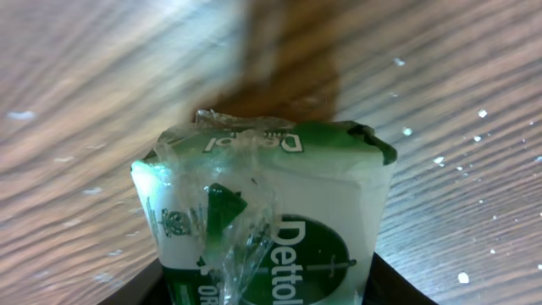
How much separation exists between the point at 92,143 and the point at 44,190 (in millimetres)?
33

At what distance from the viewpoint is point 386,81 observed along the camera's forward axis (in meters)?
0.08

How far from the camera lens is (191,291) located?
2.55 inches

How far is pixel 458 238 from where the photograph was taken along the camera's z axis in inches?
4.46

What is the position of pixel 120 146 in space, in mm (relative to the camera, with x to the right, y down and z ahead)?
(-52, -2, 97)

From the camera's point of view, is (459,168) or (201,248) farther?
(459,168)

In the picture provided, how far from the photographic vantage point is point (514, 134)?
9.0 centimetres

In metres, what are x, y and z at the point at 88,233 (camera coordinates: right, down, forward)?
(-0.078, 0.036, 0.118)

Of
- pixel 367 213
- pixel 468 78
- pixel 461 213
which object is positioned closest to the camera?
pixel 367 213

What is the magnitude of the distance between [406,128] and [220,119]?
6.1 cm

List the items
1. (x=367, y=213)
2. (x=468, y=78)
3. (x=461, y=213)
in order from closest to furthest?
(x=367, y=213)
(x=468, y=78)
(x=461, y=213)

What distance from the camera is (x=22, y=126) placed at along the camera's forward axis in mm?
94

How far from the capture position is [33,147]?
98mm

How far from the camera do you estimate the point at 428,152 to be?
3.71 inches

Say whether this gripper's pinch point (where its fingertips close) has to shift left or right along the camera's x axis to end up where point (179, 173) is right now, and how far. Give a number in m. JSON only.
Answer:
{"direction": "left", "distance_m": 0.018}

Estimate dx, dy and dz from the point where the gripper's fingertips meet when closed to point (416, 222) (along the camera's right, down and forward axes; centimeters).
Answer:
(6.0, -0.6, 1.5)

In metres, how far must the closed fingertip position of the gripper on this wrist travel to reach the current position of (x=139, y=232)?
0.06

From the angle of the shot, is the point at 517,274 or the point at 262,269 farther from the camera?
the point at 517,274

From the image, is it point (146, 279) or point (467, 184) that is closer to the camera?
point (146, 279)

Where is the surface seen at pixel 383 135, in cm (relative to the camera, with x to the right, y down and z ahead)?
(3.8, -0.5, 9.2)

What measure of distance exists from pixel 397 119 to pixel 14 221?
158mm

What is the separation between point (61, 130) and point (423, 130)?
12.3 centimetres

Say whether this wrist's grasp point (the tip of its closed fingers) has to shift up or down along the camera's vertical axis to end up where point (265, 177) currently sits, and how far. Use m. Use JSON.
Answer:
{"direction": "up", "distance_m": 0.030}

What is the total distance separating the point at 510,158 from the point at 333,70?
0.07 metres

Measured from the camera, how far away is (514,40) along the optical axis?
0.251 ft

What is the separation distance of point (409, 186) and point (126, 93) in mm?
104

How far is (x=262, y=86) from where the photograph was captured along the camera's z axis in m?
0.09
